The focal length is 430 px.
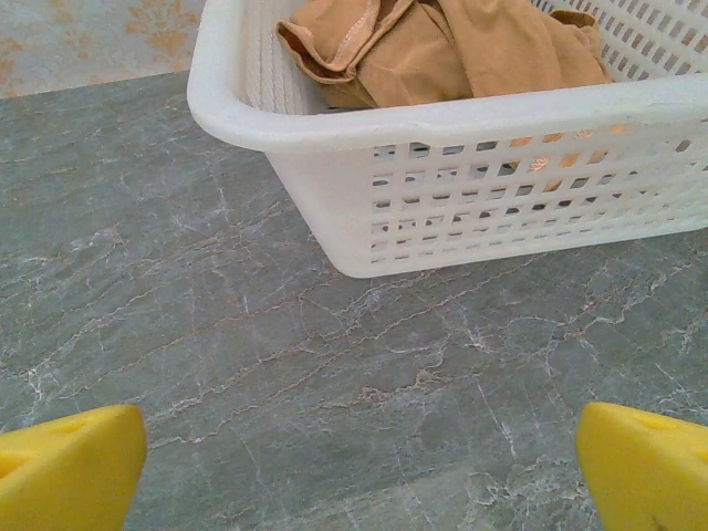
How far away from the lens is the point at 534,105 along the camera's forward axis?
108mm

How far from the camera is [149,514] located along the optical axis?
0.14m

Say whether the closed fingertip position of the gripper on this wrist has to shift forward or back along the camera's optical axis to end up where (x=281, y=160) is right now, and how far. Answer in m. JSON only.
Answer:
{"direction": "forward", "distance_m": 0.032}

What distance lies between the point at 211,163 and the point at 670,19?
0.28 m

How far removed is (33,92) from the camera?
0.37 meters

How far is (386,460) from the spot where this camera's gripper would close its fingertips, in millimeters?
70

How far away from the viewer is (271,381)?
17.6 cm

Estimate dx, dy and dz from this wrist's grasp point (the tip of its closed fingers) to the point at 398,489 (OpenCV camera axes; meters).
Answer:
(0.013, 0.042, 0.053)

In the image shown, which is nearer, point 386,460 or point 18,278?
point 386,460

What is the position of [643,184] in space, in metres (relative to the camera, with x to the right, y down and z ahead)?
(0.105, -0.029, 0.158)

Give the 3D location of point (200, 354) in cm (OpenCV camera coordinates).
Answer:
(-6.8, 4.0, 18.6)

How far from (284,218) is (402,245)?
0.09m

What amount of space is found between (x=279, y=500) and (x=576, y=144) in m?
0.15

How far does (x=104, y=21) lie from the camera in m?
0.36

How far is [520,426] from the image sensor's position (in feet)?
0.52

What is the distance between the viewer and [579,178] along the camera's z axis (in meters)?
0.16

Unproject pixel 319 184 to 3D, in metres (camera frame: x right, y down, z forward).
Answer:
(-0.012, -0.024, 0.134)

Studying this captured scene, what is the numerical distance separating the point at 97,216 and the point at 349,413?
0.19 metres

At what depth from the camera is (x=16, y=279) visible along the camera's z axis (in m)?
0.22

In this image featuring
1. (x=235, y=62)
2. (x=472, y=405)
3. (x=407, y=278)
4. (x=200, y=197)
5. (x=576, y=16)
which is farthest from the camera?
(x=576, y=16)

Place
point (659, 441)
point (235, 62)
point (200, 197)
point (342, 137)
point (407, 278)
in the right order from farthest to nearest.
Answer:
1. point (200, 197)
2. point (407, 278)
3. point (235, 62)
4. point (342, 137)
5. point (659, 441)

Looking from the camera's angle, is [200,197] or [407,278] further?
[200,197]

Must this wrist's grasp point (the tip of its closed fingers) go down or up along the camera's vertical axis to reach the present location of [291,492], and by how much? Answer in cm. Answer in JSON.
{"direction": "down", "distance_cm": 4.4}

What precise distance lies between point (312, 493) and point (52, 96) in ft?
1.30

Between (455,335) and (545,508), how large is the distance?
7.0 cm

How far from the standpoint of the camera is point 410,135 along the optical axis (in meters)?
0.11

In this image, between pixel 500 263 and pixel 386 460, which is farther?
pixel 500 263
